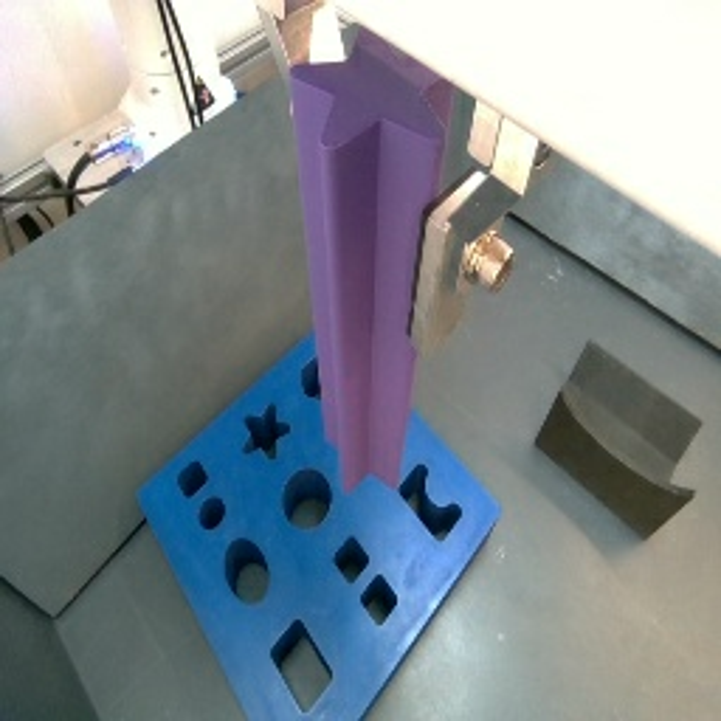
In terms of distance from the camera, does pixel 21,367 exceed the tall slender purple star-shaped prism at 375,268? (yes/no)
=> yes
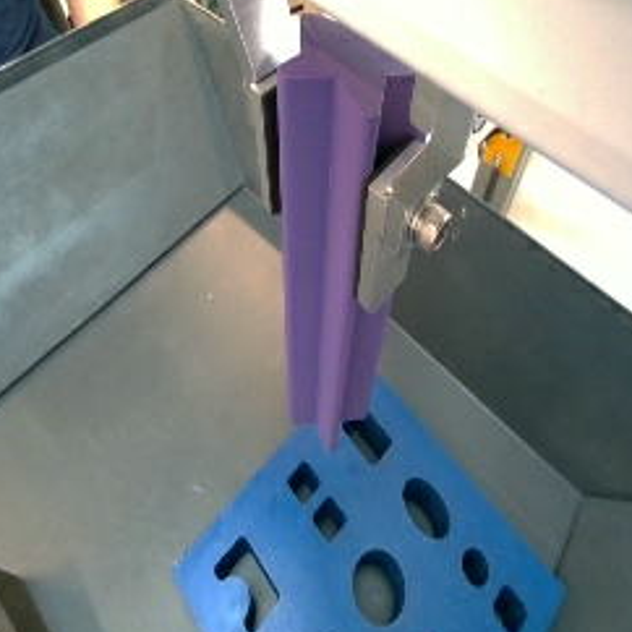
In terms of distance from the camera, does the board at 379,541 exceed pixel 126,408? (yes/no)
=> no
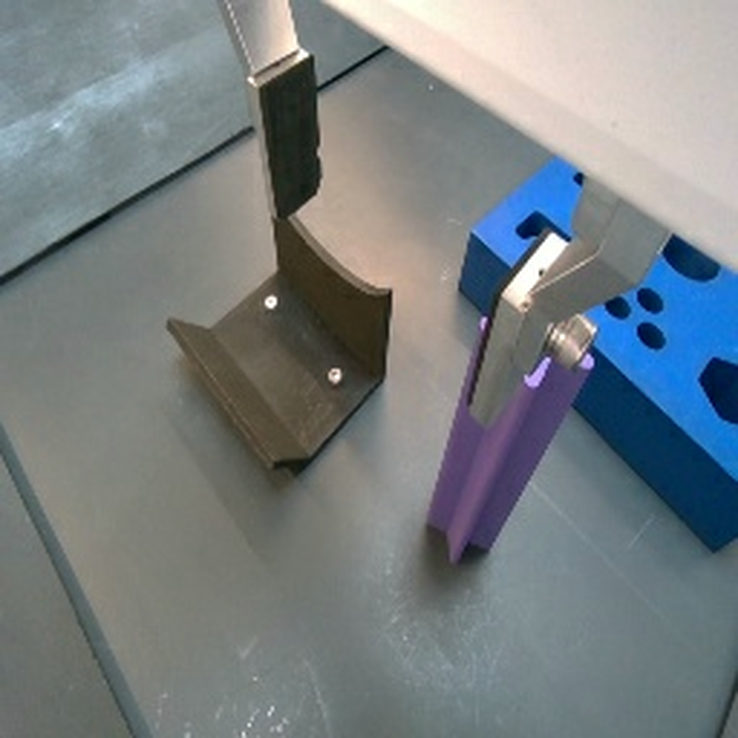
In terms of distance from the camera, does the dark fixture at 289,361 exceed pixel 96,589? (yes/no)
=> yes
